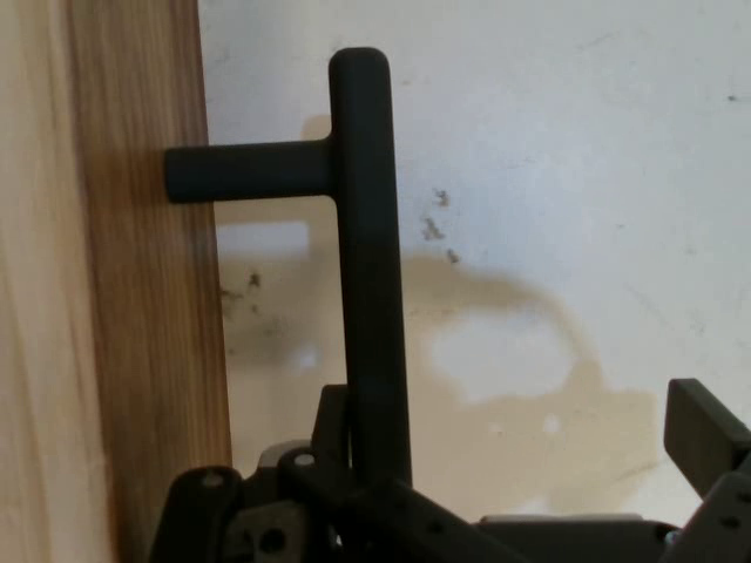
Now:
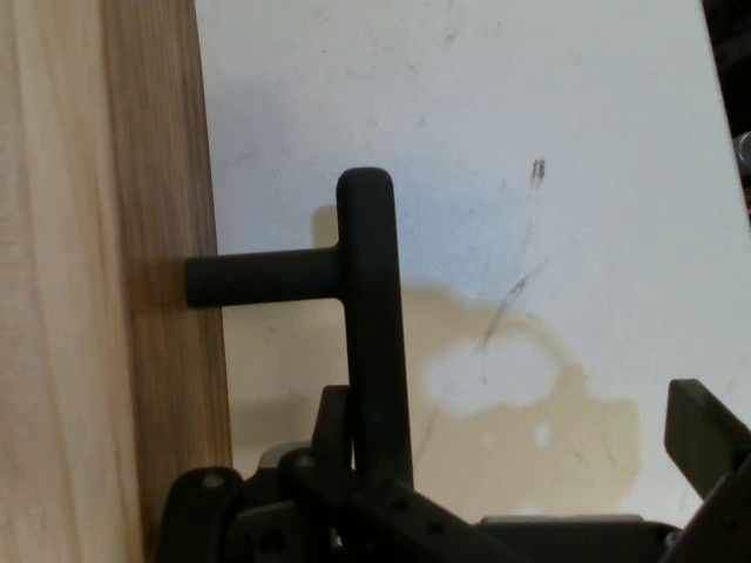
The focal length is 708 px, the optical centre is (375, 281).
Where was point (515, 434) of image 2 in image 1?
out of view
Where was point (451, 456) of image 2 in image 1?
out of view
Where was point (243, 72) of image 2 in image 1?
out of view
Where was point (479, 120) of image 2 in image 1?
out of view
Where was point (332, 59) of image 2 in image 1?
out of view
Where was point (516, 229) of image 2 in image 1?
out of view
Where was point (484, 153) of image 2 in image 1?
out of view
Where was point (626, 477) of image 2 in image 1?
out of view
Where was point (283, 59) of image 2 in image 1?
out of view
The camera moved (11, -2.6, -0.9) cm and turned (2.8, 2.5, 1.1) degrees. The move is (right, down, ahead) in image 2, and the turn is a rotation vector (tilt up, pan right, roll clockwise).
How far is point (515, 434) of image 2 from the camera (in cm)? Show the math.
Match in image 1: out of view, so can't triangulate
Depth ≈ 26.0 cm
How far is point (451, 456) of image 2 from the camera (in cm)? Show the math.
Match in image 1: out of view, so can't triangulate
Depth ≈ 25.9 cm
